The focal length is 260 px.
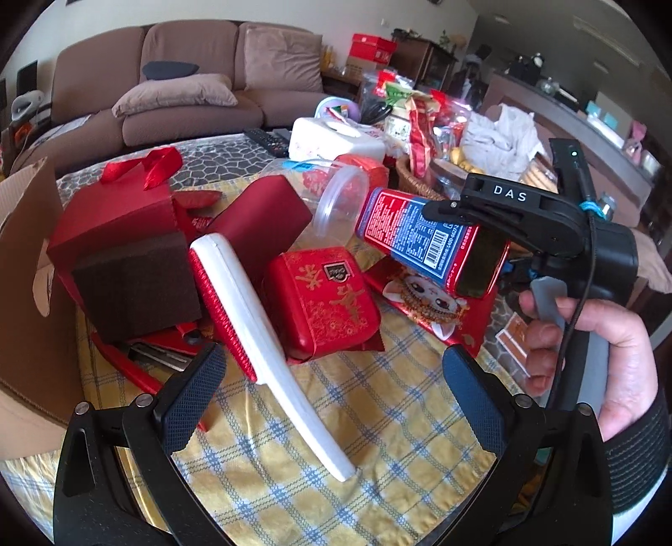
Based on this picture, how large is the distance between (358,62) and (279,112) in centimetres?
128.3

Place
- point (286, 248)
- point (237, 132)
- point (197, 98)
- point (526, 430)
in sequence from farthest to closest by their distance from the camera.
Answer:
point (237, 132), point (197, 98), point (286, 248), point (526, 430)

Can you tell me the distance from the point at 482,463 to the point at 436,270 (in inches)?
7.93

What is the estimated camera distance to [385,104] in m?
0.600

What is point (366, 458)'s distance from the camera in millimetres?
169

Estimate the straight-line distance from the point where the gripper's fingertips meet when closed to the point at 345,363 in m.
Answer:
0.114

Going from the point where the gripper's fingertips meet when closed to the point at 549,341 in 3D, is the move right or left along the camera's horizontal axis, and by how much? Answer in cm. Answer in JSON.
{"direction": "right", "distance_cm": 13.4}

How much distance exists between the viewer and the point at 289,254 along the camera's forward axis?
190 millimetres

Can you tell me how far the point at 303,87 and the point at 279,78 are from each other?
16.8 cm

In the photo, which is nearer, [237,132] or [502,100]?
[237,132]

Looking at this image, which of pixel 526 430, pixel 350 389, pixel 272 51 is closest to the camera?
pixel 526 430

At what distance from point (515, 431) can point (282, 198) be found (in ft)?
0.762

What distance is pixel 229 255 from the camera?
0.501 feet

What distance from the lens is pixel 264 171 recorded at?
0.970ft

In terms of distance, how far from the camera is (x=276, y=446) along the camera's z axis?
0.164 m

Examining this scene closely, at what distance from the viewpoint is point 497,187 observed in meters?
0.133

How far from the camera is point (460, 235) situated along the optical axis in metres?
0.178

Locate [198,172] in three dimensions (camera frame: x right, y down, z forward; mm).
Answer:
(-255, -187, 420)

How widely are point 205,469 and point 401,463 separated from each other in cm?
15.8

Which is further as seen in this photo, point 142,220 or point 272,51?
point 272,51

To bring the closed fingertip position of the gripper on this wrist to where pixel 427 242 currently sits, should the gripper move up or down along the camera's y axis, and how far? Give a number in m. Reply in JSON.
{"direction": "up", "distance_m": 0.059}

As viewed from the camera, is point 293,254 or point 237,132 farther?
point 237,132

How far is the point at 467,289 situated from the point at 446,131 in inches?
20.98

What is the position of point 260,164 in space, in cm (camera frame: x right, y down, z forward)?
(-14.8, -21.7, 48.4)

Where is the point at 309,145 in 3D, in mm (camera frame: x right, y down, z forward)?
(-45, -239, 452)

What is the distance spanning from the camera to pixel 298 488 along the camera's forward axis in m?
0.142

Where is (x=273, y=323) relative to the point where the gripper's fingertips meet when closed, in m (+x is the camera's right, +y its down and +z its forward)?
(-0.044, 0.004, 0.056)
